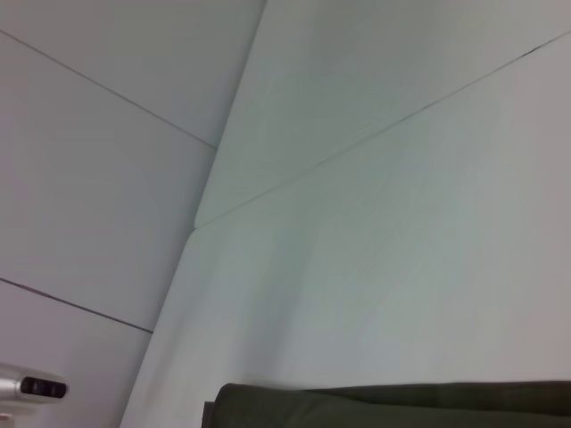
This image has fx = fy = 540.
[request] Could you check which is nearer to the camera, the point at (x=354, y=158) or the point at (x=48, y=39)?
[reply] Between the point at (x=354, y=158) and the point at (x=48, y=39), the one that comes first in depth is the point at (x=354, y=158).
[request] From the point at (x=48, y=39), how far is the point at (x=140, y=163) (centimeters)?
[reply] The distance separating the point at (x=48, y=39) and the point at (x=140, y=163) is roughly 27.5 centimeters.
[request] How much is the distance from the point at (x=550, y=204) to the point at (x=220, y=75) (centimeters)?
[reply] distance from the point at (x=550, y=204) to the point at (x=220, y=75) is roughly 93.3 centimeters
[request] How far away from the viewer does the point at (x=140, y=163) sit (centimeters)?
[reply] The distance from the camera to the point at (x=140, y=163) is 105.1 centimeters.
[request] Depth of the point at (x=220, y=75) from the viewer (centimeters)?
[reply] In camera coordinates, the point at (x=220, y=75) has a depth of 118.6 centimeters.
